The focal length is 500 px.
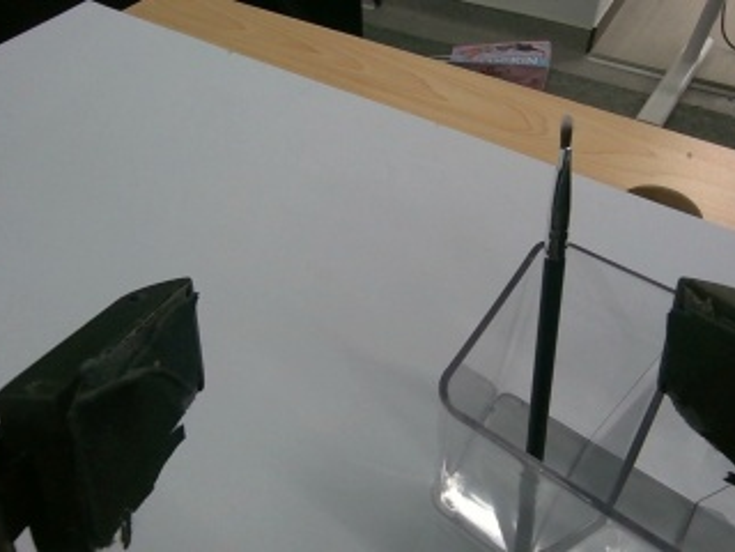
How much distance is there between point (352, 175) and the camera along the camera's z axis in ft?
1.026

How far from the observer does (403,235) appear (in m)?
0.280

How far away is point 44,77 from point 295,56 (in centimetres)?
20.5

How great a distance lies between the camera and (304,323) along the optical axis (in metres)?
0.251

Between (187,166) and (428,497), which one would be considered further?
(187,166)

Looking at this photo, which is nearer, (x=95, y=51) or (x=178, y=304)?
(x=178, y=304)

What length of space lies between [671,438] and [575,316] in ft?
0.293

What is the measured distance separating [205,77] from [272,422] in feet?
0.963

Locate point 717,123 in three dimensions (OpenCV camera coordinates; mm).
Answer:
(931, -406, 1287)

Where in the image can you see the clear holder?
(552, 458)

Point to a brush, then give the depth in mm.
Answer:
(547, 334), 143 mm

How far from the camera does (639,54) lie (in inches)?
59.08

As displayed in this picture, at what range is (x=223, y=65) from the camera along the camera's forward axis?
40.4cm

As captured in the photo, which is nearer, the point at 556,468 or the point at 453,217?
the point at 556,468

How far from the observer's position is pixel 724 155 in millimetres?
328

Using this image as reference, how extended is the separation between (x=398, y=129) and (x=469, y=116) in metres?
0.071

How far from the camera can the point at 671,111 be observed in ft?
4.256

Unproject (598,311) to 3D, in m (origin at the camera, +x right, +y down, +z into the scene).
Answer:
(0.070, 0.011, 0.150)

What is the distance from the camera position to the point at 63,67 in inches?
16.54
